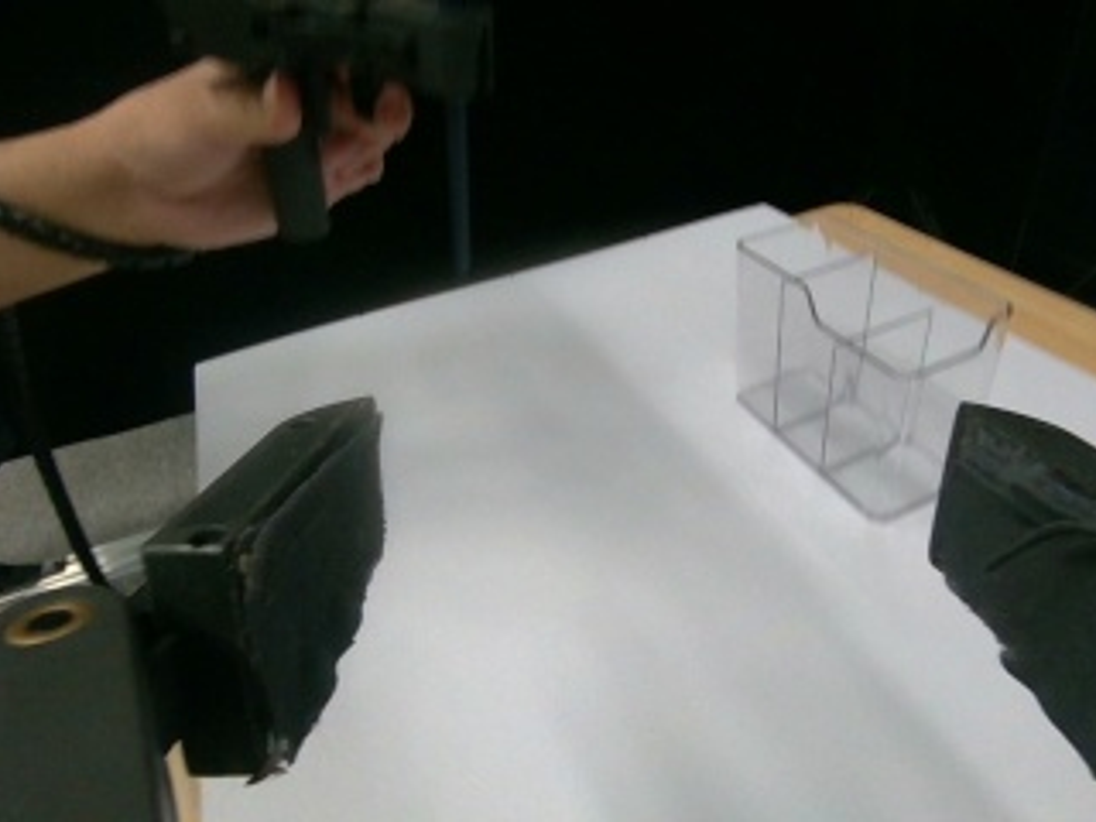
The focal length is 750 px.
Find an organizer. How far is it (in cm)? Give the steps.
Pixel: (871, 333)
Edges: (796, 449), (898, 246)
Size in pixels = √((898 - 796)² + (449 - 246)²) = 227 px
Physical size ≈ 11.3 cm
Depth = focal length · physical size / size in pixels = 750 · 11.3 / 227 = 37.3 cm
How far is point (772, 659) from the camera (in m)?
0.31
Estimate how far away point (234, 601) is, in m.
0.06
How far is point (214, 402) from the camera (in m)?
0.51
